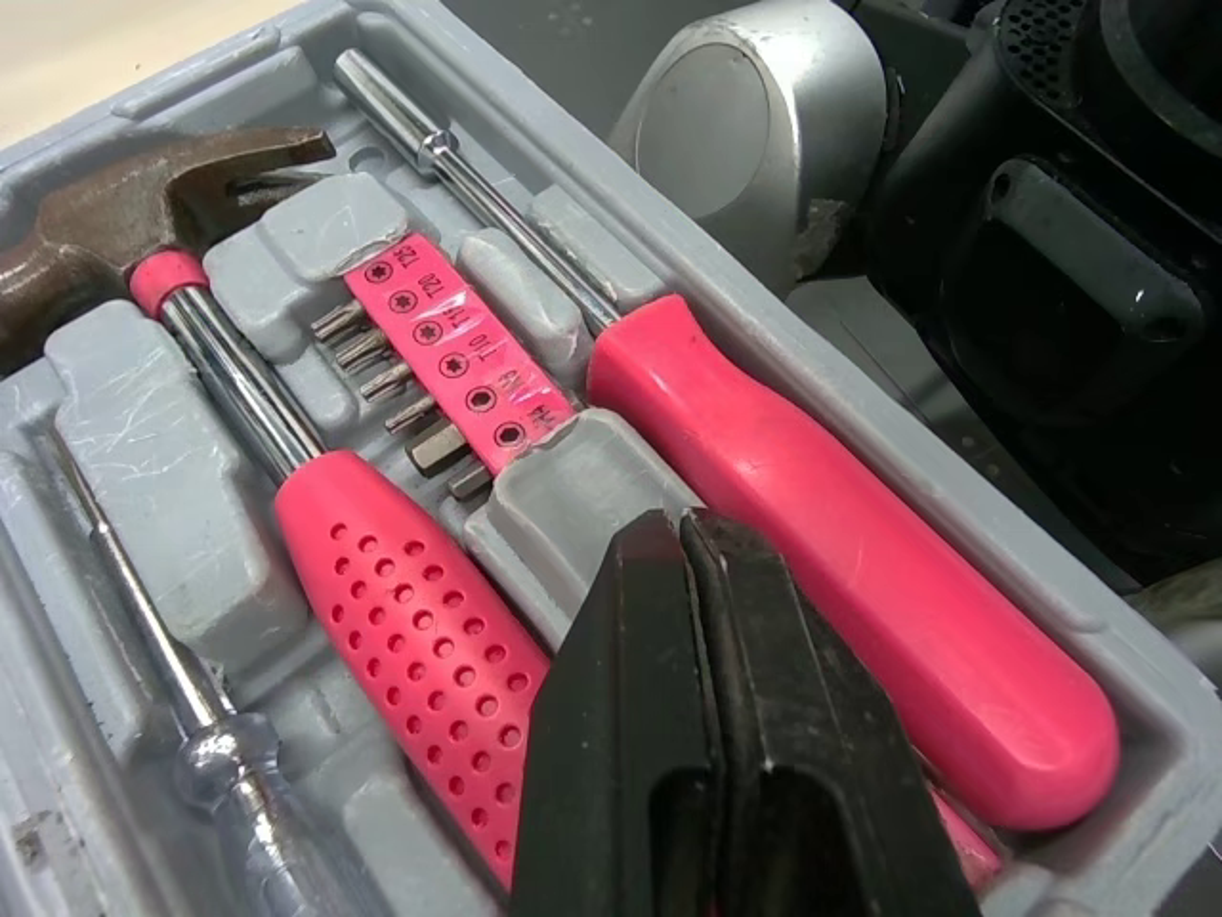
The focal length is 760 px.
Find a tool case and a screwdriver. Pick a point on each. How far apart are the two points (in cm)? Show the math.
Tool case: at (104, 841), depth ~ 9.2 cm
Screwdriver: at (1003, 715), depth ~ 9.0 cm
Difference in the image plane ~ 11.1 cm
Depth difference = 9.2 - 9.0 = 0.2 cm
Straight-line distance = sqrt(difference in the image plane**2 + depth difference**2) = sqrt(11.1**2 + 0.2**2) = 11.1 cm
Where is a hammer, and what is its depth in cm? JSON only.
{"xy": [180, 195], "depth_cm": 13.8}
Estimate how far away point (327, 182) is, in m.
0.138
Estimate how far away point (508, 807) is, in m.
0.094
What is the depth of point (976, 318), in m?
0.213
